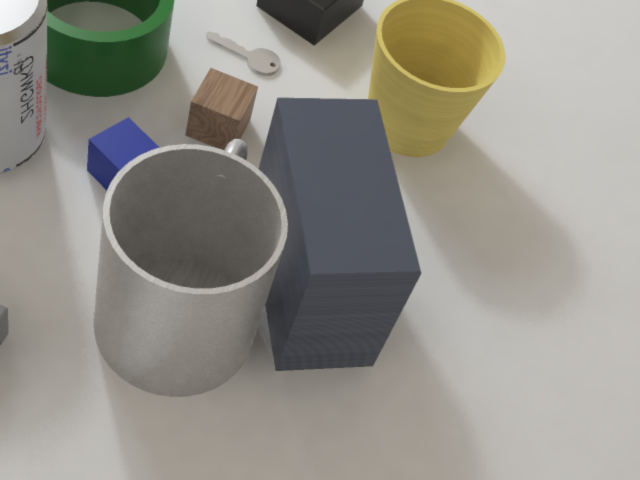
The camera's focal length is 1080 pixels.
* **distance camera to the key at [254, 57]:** 717 mm
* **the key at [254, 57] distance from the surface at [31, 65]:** 185 mm
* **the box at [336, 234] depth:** 529 mm
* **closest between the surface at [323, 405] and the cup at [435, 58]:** The surface at [323, 405]
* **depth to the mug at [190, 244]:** 600 mm
